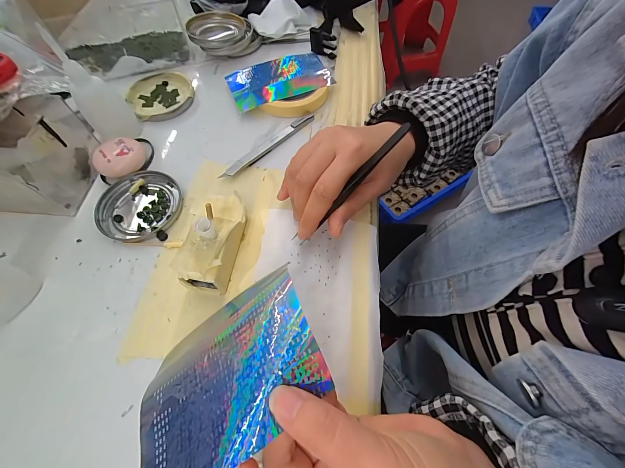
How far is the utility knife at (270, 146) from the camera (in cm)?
30.7
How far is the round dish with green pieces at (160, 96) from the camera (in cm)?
34.7
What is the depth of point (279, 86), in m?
0.341
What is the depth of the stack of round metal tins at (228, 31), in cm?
38.6
